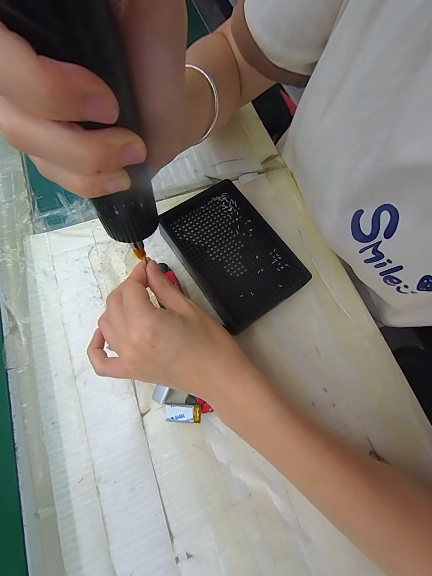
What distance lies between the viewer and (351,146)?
0.192m

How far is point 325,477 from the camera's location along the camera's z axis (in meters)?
0.145

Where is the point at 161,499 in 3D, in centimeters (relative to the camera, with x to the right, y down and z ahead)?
(-4.4, 16.7, 18.7)

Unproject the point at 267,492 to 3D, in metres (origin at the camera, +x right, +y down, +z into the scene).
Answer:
(0.042, 0.167, 0.193)

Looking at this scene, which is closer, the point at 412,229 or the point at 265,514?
the point at 412,229

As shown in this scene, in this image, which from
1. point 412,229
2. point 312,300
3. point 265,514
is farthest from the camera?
point 312,300

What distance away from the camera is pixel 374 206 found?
190mm

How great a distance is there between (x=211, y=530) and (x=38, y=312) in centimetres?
23.7

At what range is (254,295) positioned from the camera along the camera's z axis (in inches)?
8.97

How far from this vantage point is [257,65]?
9.11 inches

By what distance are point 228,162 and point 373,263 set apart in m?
0.196

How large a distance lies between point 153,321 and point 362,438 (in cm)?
21.4

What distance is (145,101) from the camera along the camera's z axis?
0.106 meters

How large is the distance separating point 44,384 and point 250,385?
0.594ft

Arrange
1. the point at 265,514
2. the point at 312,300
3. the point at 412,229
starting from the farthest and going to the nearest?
1. the point at 312,300
2. the point at 265,514
3. the point at 412,229

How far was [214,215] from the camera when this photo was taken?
253 mm

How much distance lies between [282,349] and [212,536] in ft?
0.506

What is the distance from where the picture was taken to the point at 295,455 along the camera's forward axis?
0.486ft

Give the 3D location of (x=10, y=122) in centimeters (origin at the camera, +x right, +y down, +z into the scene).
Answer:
(-6.8, -5.5, 7.8)

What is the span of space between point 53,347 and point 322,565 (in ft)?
0.932

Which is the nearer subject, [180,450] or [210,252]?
[180,450]

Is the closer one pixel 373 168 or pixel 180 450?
pixel 373 168

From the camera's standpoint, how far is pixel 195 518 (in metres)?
0.184
